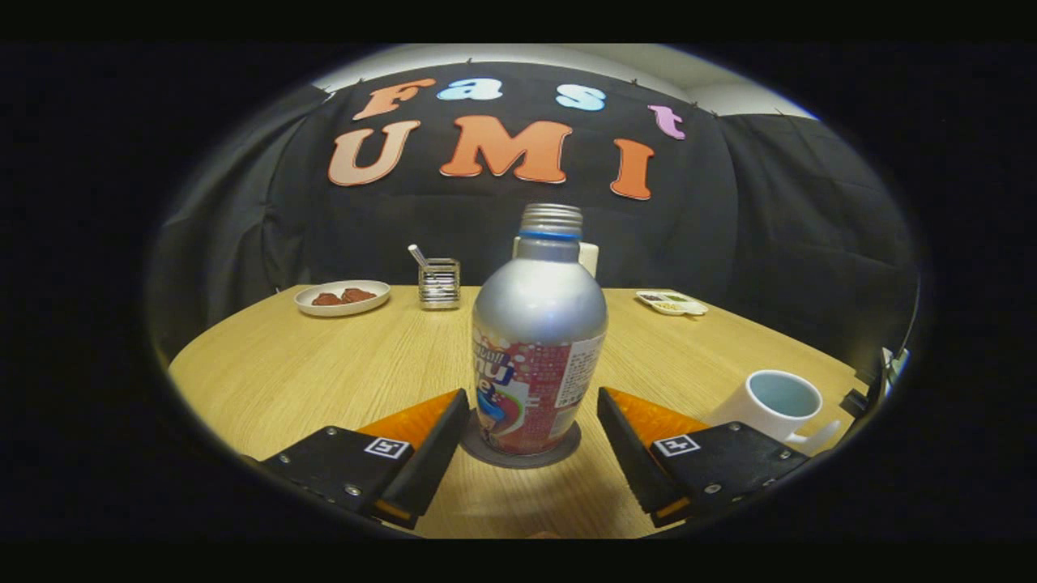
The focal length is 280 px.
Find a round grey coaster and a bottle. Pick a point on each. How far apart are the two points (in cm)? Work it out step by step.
Round grey coaster: pixel (520, 456), depth ~ 13.7 cm
Bottle: pixel (538, 339), depth ~ 9.8 cm
Offset in the image plane ~ 10.1 cm
Depth offset = 13.7 - 9.8 = 3.9 cm
Straight-line distance = sqrt(offset in the image plane**2 + depth offset**2) = sqrt(10.1**2 + 3.9**2) = 10.8 cm
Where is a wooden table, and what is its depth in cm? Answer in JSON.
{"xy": [324, 363], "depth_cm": 21.2}
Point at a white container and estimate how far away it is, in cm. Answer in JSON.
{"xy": [588, 258], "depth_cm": 39.3}
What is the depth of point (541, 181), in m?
0.62
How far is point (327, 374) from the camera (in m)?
0.19
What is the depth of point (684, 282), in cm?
88.7
